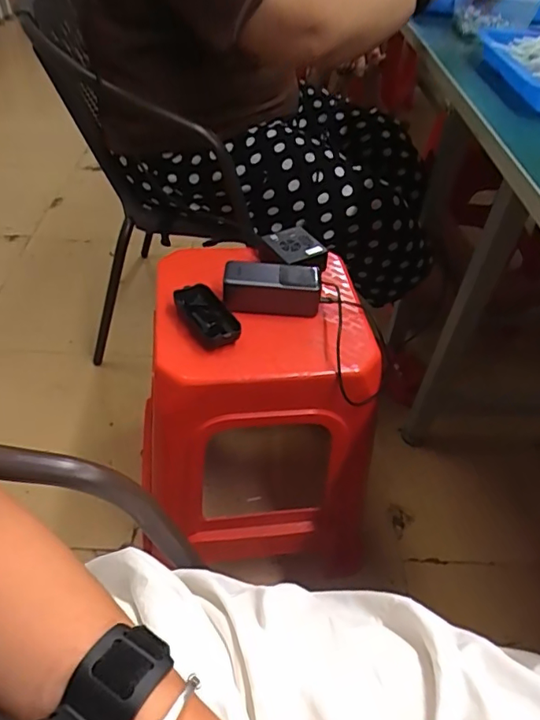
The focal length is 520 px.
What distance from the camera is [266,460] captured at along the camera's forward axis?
1.154 meters

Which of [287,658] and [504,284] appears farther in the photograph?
[504,284]

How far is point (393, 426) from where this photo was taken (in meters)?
1.280

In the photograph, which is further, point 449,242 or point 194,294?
point 449,242

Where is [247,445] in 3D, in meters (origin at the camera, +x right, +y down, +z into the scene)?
(-0.050, 0.192, 1.174)

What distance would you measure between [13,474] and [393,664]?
28.6 cm

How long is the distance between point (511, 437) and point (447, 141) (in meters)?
0.688

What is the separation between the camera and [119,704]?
0.230m

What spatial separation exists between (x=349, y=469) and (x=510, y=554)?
494 millimetres

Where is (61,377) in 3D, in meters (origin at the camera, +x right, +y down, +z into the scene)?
(-0.550, 0.047, 1.376)

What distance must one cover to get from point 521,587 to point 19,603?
3.239 feet

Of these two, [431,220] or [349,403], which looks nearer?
[349,403]

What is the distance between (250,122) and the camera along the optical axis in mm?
1035

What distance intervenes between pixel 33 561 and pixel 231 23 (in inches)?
27.97

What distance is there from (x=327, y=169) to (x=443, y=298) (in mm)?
501

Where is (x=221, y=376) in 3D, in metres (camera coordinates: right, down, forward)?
(-0.060, 0.021, 0.645)

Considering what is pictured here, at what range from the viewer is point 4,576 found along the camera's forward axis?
0.257 m

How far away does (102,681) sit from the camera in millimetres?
236

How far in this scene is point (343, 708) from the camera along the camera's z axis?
0.317 meters

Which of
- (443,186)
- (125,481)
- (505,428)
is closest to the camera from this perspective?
(125,481)

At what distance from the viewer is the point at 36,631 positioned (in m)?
0.249

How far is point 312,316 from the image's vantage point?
2.441ft

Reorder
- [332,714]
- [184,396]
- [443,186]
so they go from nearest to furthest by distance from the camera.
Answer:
[332,714] < [184,396] < [443,186]
